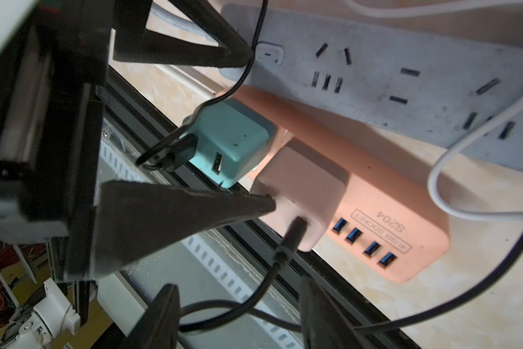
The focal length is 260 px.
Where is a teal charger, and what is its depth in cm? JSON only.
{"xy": [234, 133], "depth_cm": 14.5}
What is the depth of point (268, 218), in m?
0.137
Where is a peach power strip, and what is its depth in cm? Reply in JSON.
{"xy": [389, 223], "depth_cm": 15.0}
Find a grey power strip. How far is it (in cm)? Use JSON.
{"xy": [422, 85], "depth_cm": 12.0}
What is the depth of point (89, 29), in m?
0.083
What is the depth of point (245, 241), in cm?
27.1
